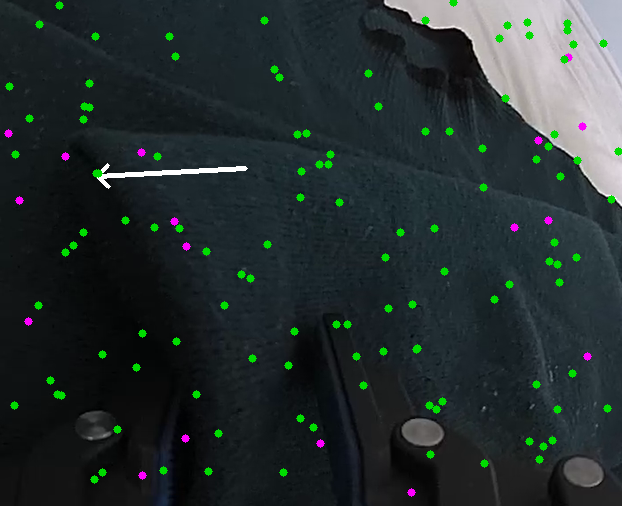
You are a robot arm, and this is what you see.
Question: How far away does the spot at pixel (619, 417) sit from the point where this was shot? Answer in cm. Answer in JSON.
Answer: {"estimate_cm": 21.5}

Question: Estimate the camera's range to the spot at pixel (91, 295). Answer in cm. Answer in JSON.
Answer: {"estimate_cm": 9.4}

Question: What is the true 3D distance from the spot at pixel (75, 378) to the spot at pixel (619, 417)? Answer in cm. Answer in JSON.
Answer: {"estimate_cm": 22.9}

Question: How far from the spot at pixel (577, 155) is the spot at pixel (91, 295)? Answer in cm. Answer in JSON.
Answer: {"estimate_cm": 38.7}

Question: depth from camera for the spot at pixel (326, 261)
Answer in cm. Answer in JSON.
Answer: {"estimate_cm": 11.8}

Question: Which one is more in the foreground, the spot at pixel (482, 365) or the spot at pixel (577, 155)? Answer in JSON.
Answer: {"estimate": "spot at pixel (482, 365)"}

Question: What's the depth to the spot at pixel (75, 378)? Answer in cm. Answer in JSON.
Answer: {"estimate_cm": 8.9}

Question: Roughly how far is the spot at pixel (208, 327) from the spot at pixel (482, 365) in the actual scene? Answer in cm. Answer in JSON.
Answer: {"estimate_cm": 9.2}

